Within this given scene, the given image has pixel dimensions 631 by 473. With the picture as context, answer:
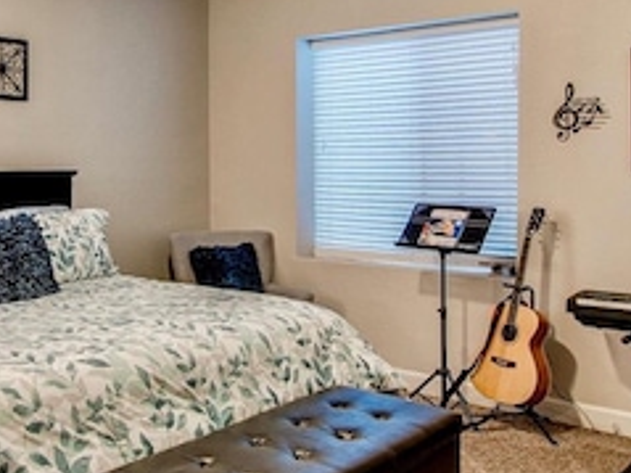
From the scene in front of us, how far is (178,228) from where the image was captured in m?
5.47

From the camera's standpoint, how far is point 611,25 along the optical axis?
13.5ft

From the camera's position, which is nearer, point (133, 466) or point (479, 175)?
point (133, 466)

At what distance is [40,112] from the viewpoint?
4530mm

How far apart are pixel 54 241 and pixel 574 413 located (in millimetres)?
2747

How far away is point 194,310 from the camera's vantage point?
3.22 metres

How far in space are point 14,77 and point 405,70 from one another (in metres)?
2.31

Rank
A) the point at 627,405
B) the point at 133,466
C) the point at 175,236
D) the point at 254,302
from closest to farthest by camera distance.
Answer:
the point at 133,466 < the point at 254,302 < the point at 627,405 < the point at 175,236

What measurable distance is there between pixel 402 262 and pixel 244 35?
1.86 m

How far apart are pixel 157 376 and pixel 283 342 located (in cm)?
63

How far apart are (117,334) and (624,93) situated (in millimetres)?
2765

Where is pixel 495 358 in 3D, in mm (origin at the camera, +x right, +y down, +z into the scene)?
(869, 589, 4247)

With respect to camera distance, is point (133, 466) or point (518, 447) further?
point (518, 447)

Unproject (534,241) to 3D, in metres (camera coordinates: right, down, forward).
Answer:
(1.13, 0.01, 4.46)

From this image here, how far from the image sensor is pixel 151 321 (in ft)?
9.79

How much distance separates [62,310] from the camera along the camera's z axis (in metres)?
3.20

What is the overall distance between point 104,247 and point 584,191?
2.46m

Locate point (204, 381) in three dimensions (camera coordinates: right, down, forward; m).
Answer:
(-0.38, 0.47, 2.72)

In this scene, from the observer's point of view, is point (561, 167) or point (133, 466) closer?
point (133, 466)

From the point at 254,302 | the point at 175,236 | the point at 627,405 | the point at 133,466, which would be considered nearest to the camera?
the point at 133,466

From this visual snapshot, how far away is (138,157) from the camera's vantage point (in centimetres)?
514

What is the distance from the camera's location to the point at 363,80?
5.15m

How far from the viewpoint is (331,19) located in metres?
5.05
